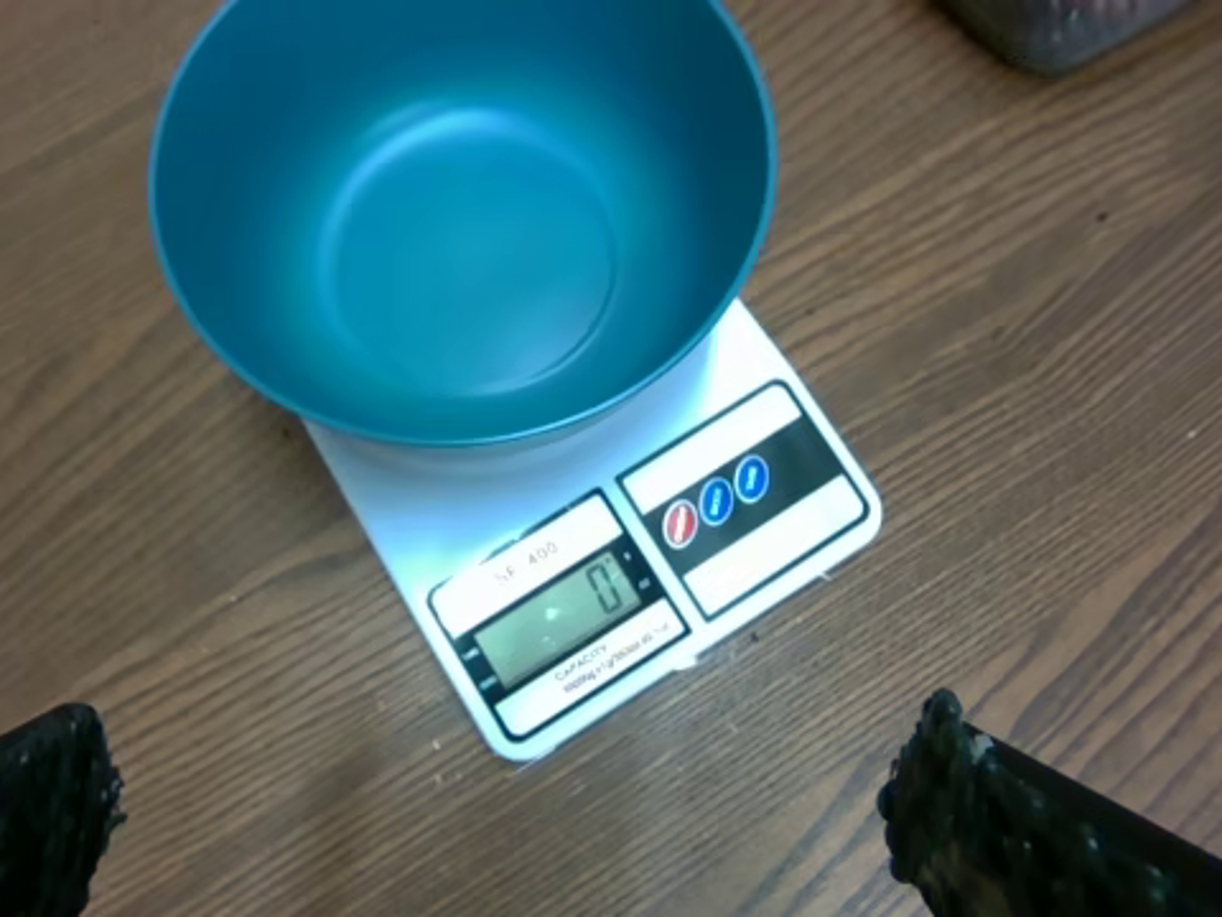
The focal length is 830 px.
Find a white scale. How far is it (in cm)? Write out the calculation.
Pixel: (596, 546)
Edge pixels: (405, 603), (799, 378)
Apparent size = sqrt((799 - 405)^2 + (603 - 378)^2) = 454 px
Actual size: about 15.2 cm
Distance from the camera = focal length * actual size / apparent size = 830 * 15.2 / 454 = 27.8 cm
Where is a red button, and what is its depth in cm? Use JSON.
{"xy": [681, 520], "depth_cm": 27.3}
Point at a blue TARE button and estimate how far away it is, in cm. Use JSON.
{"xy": [754, 469], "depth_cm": 27.6}
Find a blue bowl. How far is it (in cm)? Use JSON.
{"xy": [467, 177], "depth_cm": 28.8}
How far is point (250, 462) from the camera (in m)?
0.304
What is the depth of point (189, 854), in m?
0.267
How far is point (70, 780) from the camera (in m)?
0.087
